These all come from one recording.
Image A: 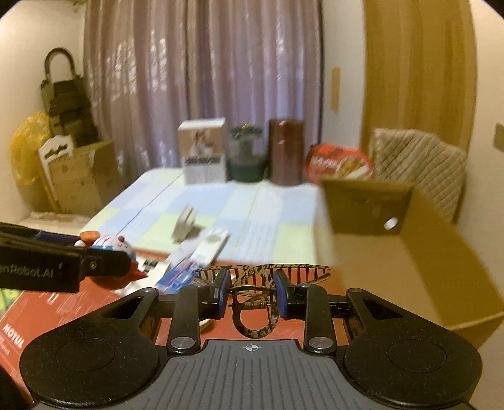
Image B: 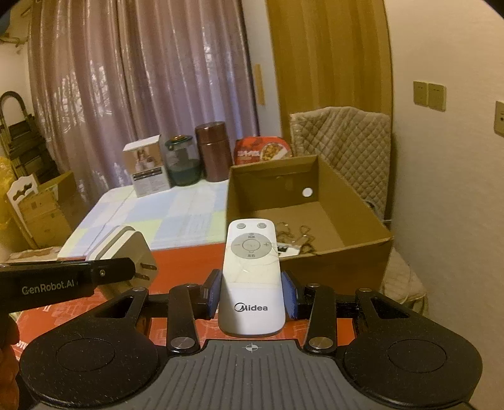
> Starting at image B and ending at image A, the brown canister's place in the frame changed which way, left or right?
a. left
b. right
b
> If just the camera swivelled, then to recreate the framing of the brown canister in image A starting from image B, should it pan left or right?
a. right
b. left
b
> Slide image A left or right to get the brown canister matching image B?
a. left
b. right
a
